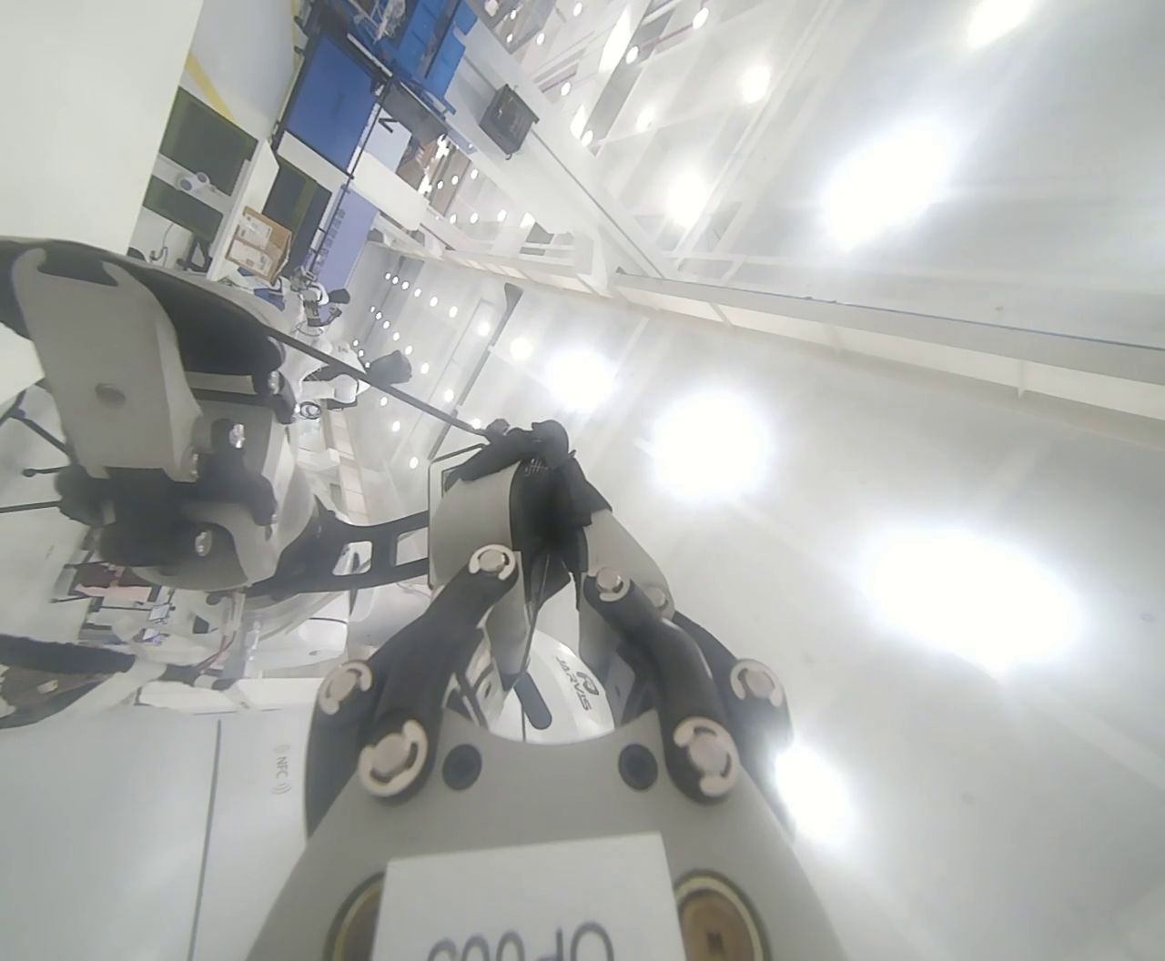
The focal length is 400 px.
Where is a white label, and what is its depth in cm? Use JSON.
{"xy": [601, 899], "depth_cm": 4.8}
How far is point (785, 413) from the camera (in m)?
4.187
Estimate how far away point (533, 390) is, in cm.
623.4
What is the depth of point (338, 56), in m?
3.962
